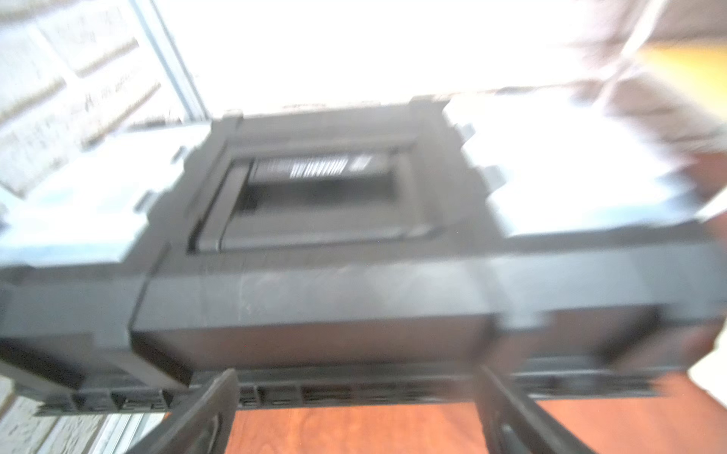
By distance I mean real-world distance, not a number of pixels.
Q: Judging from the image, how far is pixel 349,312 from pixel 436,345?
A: 5.1 cm
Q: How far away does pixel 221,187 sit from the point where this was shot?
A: 17.6 cm
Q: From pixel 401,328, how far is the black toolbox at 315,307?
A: 4.1 cm
